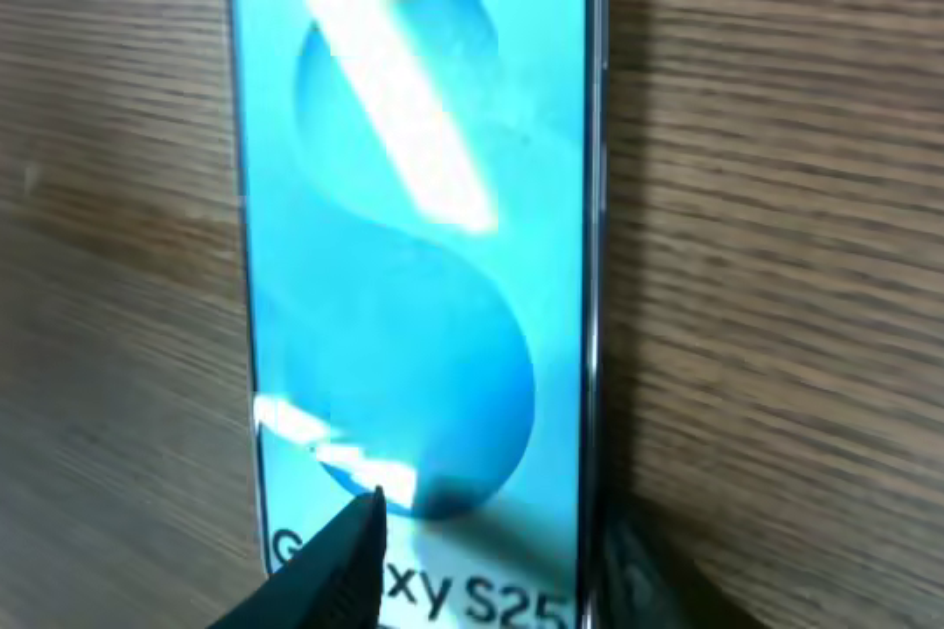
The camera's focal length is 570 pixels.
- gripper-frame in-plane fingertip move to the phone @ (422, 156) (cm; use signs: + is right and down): -1, -6
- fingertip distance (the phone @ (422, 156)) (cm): 6
